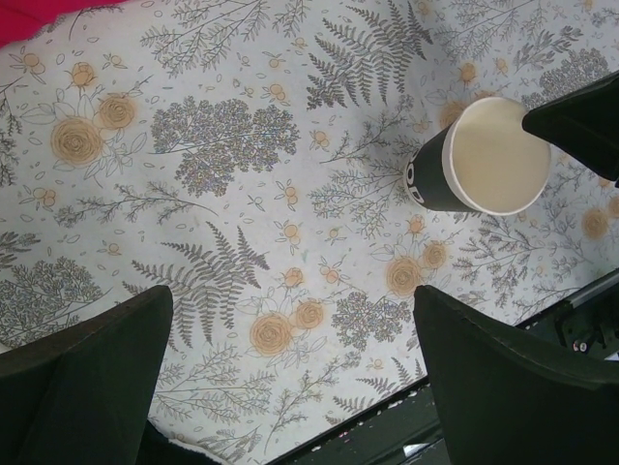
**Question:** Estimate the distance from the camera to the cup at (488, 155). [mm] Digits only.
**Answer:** 342

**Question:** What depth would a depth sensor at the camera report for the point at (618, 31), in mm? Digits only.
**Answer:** 507

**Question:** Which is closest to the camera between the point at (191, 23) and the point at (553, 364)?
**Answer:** point at (553, 364)

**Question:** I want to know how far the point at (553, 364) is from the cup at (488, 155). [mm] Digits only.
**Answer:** 298

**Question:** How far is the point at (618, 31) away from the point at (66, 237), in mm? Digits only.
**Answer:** 647

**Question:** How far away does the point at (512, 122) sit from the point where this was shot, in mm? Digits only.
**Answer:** 331

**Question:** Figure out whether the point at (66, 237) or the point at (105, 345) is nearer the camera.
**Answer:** point at (105, 345)

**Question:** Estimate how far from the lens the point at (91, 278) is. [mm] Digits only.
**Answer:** 346

